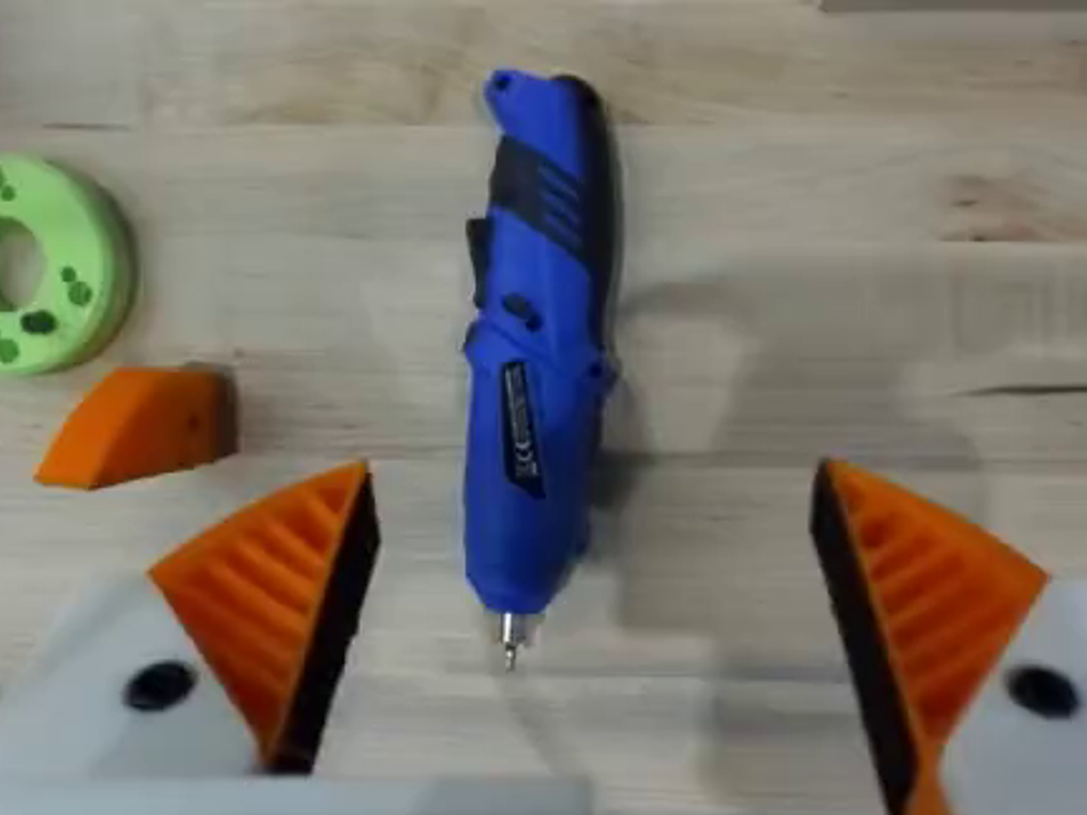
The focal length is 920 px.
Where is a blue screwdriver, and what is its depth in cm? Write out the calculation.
Pixel: (547, 242)
Edges: (471, 368), (612, 371)
Span in the image = √((612 − 471)² + (371 − 368)²) = 141 px
True span ≈ 5.3 cm
Depth = focal length × true span / span in the image = 920 × 5.3 / 141 = 34.6 cm
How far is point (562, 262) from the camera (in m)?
0.336
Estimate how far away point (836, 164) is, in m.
0.364
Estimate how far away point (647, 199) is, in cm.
36.9
